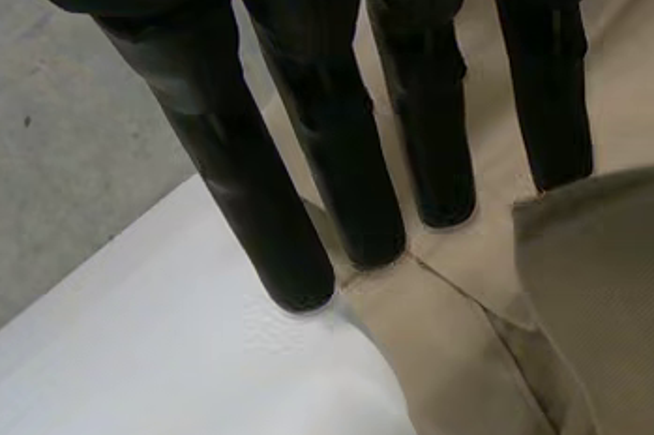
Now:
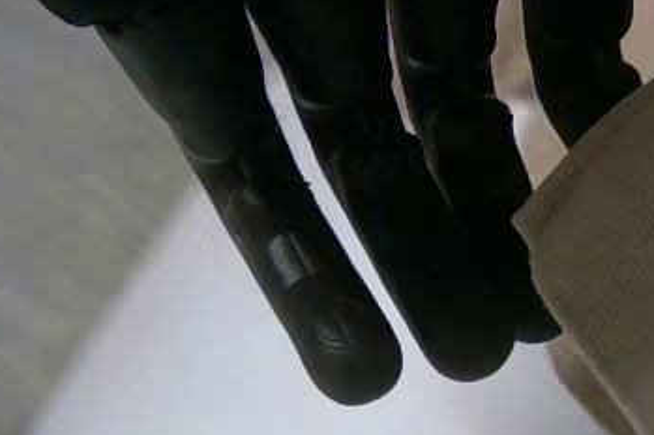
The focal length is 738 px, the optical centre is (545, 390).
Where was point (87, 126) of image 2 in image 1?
out of view
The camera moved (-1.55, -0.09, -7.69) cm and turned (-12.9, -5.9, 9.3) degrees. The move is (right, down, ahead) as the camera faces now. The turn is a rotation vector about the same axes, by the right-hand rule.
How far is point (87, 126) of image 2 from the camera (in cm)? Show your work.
Match in image 1: out of view, so can't triangulate
Depth by eye ~ 62.6 cm
